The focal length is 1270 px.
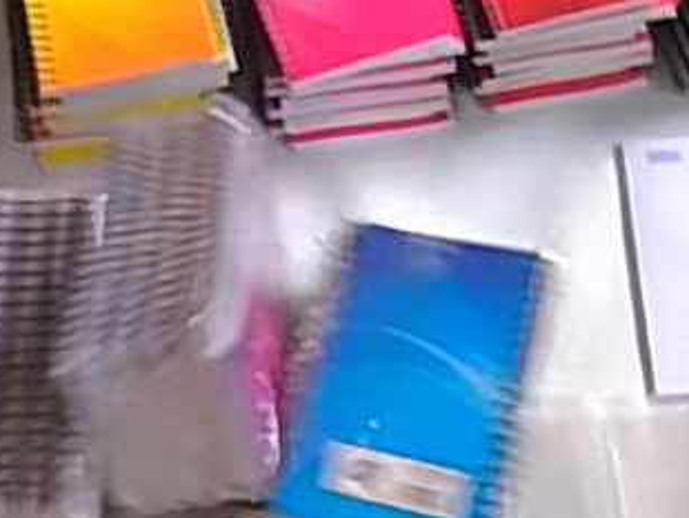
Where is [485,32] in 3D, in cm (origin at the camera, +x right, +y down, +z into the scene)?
(6.9, -11.0, 61.2)

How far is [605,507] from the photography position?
55.0 centimetres

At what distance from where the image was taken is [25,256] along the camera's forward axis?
50.0cm

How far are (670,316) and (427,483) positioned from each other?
0.164 meters

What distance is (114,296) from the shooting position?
46.1 centimetres

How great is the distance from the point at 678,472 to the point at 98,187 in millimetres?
276

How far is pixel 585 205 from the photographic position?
2.024 ft

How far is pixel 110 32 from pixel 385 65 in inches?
5.12

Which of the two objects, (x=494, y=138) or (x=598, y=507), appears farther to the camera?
(x=494, y=138)

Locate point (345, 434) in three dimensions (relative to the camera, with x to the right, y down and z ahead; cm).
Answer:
(0.1, 6.9, 50.6)

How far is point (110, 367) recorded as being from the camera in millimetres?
439

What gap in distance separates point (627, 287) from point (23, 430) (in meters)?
0.284

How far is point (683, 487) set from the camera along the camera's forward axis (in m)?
0.554

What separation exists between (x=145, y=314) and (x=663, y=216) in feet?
0.913

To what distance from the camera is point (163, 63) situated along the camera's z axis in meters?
0.592

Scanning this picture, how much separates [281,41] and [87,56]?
0.295 feet

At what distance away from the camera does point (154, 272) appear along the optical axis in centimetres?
46.6

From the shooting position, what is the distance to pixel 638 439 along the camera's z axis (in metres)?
0.564

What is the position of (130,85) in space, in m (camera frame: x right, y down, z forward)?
(-0.100, -0.081, 0.591)

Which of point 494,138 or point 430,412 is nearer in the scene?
point 430,412
